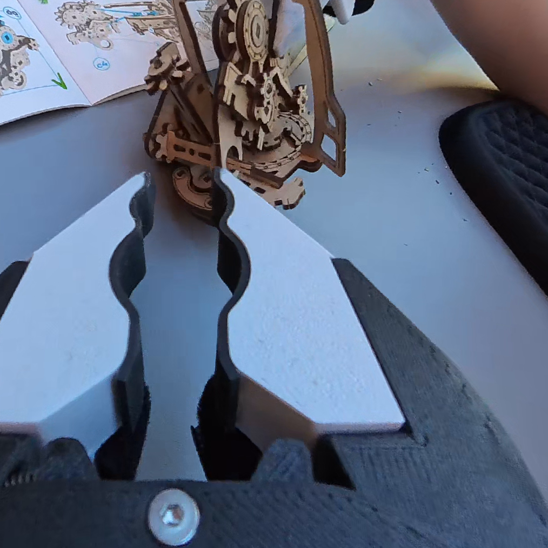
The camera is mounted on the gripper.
| distance camera to the surface at <145, 303> | 16.3 centimeters |
| the surface at <321, 99> distance from lens | 15.6 centimeters |
| sensor-to-surface at <423, 25> distance | 37.5 centimeters |
| distance between the surface at <145, 303> and the surface at <122, 271> | 7.2 centimeters |
| the surface at <530, 400> depth from viewpoint | 25.2 centimeters |
| range the surface at <321, 99> to the surface at <465, 386> | 11.1 centimeters |
| point-to-point distance the surface at <305, 346>–the surface at <423, 25> | 38.8 centimeters |
